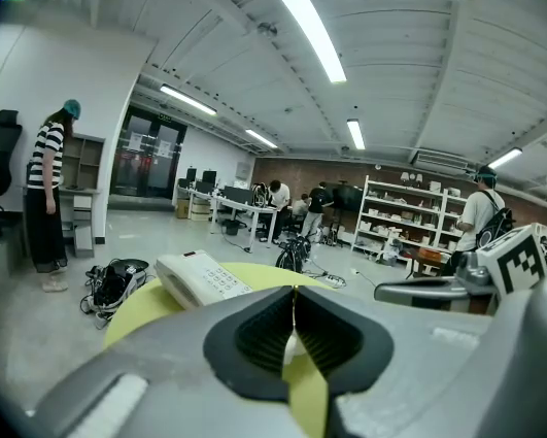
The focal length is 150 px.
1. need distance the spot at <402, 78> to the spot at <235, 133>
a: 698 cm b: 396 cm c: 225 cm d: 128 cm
b
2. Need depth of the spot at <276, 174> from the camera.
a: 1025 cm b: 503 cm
b
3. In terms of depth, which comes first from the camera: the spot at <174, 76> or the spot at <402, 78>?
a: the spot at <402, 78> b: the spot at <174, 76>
a
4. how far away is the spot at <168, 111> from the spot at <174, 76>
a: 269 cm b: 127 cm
b
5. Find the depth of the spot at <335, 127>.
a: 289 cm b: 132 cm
a
